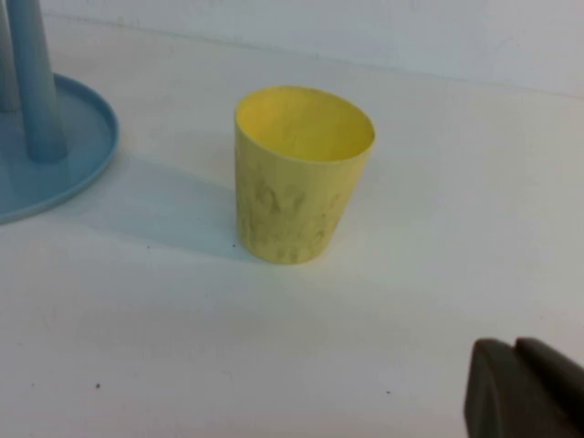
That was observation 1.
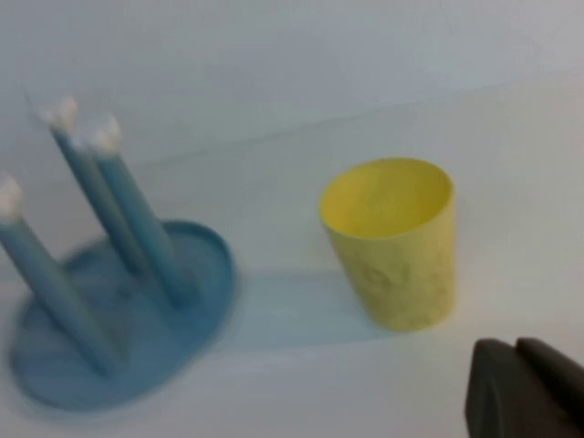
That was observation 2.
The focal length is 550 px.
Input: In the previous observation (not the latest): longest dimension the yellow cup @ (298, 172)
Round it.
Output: About 10 centimeters.
